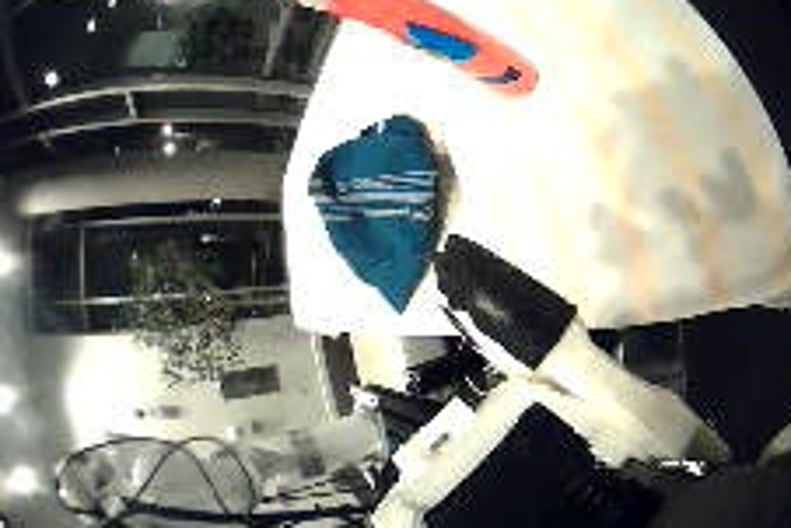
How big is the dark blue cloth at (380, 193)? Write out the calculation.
Actual span ≈ 23.7 cm
Opposite edges: (358, 140), (418, 281)
Span in pixels = √((418 - 358)² + (281 - 140)²) = 153 px
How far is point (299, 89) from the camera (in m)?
2.026
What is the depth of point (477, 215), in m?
0.321
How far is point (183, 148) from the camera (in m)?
2.692
